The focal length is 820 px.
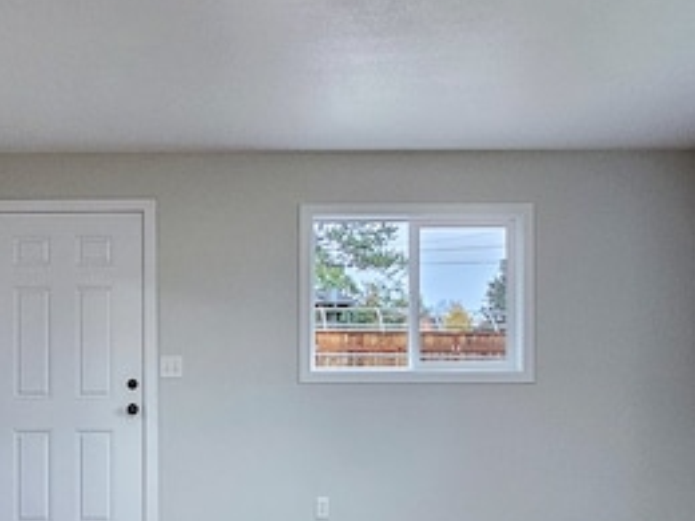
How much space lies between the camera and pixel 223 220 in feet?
15.5

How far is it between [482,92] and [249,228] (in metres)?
1.60

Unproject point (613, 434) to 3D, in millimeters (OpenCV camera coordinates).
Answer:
(1501, 1008, 4710)

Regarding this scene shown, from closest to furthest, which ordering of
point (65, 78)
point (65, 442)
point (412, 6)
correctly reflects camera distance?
point (412, 6) < point (65, 78) < point (65, 442)

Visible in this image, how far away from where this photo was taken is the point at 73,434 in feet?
14.9

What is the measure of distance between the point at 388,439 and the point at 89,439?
172cm

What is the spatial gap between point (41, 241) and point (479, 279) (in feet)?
8.38

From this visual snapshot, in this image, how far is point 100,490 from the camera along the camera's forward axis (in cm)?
450

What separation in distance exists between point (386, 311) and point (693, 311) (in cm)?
175

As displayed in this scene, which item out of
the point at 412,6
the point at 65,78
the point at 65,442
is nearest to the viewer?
the point at 412,6

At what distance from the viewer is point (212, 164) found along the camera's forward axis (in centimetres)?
475

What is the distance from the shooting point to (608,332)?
478 centimetres

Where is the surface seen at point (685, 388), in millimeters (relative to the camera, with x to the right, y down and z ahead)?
(1912, 753, 4771)

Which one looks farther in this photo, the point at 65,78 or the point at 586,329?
the point at 586,329

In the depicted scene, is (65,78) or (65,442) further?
(65,442)

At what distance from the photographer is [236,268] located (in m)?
4.69

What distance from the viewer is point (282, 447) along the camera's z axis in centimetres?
458

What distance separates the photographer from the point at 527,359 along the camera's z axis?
4.73 m

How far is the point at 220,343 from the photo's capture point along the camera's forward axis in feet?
15.2

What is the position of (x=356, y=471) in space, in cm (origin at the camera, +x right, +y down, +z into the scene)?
(4, 122, 460)

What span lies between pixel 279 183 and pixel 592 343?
2010 millimetres

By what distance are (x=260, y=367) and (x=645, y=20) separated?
104 inches
